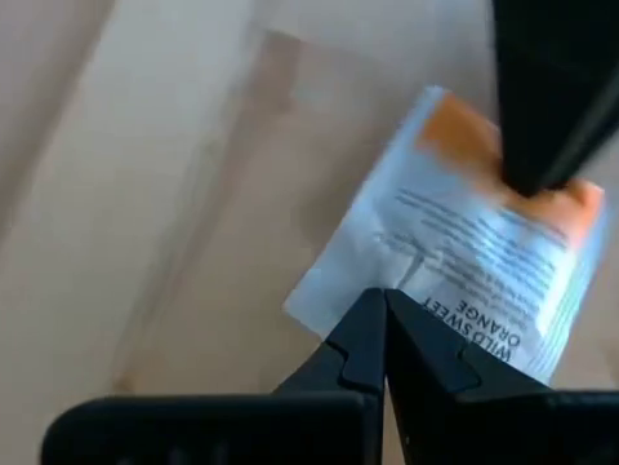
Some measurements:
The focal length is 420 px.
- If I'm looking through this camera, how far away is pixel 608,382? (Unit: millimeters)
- I'd say 104 mm.
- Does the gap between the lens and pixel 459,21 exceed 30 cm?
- Nope
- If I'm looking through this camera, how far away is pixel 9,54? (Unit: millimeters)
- The camera is 113 mm from pixel 9,54.
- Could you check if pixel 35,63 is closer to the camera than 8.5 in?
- Yep
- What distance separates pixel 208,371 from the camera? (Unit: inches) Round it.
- 4 in.
